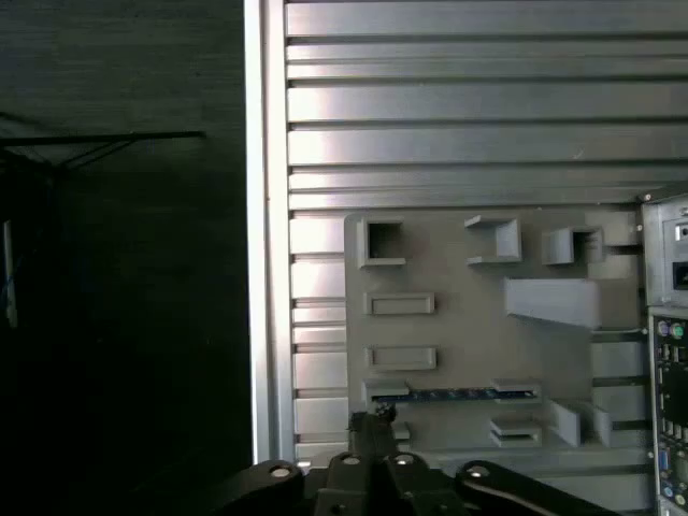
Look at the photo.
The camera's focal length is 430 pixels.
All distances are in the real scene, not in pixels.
dist the spot at [399, 284] to the spot at [44, 235]?
It's about 123.4 cm.
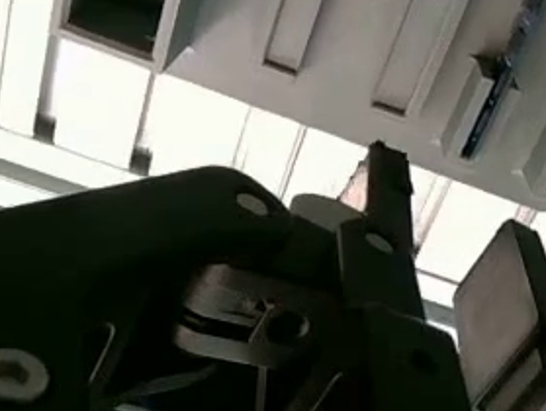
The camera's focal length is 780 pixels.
dist the spot at [292, 321] to the spot at [116, 75]?
It's about 22.8 cm.
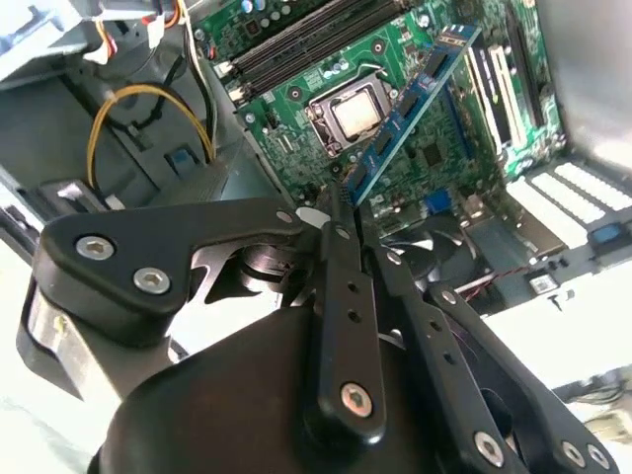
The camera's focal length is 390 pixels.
dist the spot at [388, 455] to the spot at [238, 126]?
It's about 31.8 cm.
